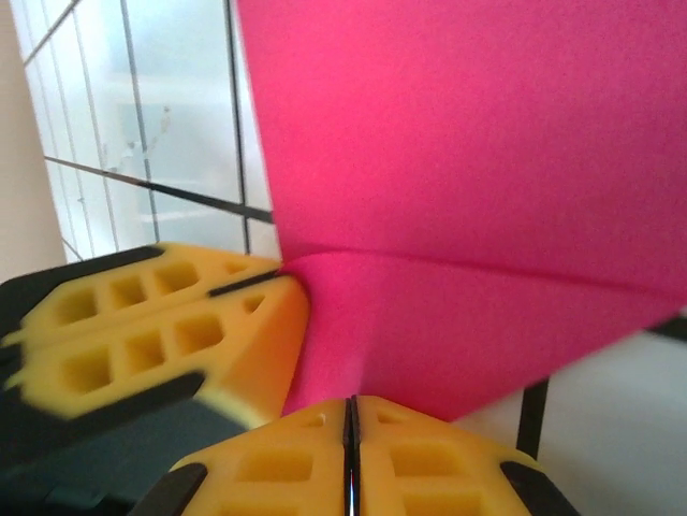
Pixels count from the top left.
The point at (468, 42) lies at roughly 2.6 inches from the camera.
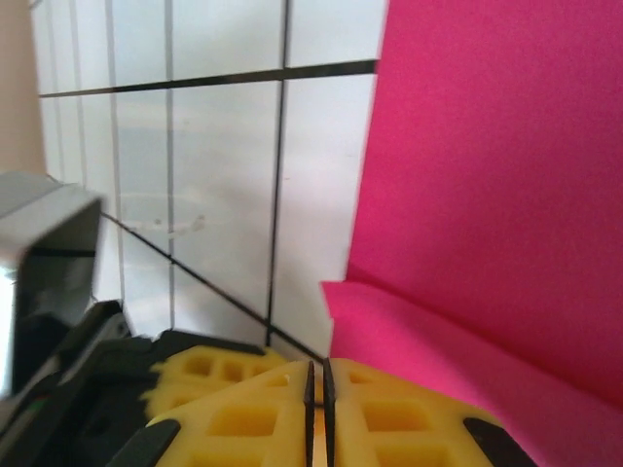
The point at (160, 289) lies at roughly 10.0 inches from the camera.
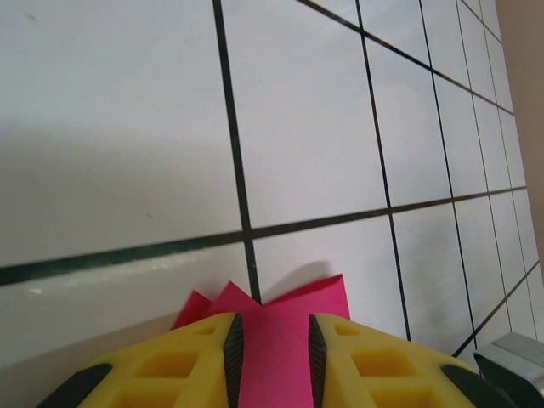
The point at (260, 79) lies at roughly 4.9 inches from the camera.
